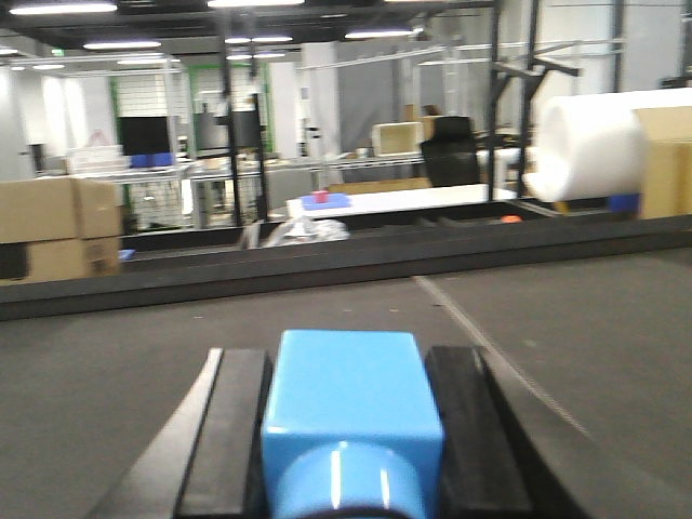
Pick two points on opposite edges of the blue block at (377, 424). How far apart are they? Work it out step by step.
True size ≈ 2.7 cm
Opposite edges: (263, 424), (440, 424)
Apparent size = 440 − 263 = 177 px
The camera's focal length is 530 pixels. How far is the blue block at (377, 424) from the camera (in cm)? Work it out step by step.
Depth = focal length × true size / apparent size = 530 × 2.7 / 177 = 8.1 cm
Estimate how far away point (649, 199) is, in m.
1.424
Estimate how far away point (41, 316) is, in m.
1.111
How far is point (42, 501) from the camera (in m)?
0.560
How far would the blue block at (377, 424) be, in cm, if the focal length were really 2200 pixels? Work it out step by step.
Depth = focal length × true size / apparent size = 2200 × 2.7 / 177 = 33.6 cm
